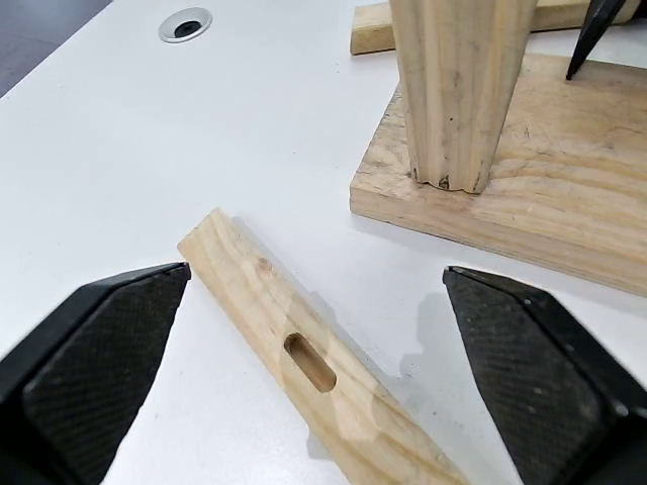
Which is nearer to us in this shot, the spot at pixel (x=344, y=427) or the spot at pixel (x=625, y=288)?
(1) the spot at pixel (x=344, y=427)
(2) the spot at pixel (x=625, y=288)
(1) the spot at pixel (x=344, y=427)
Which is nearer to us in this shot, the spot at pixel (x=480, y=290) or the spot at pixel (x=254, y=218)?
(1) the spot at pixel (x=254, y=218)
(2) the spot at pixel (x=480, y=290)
(2) the spot at pixel (x=480, y=290)
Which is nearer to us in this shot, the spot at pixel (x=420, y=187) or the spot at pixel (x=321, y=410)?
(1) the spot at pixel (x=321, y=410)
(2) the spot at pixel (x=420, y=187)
(1) the spot at pixel (x=321, y=410)
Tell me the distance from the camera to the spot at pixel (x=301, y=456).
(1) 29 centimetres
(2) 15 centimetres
(2) 15 centimetres
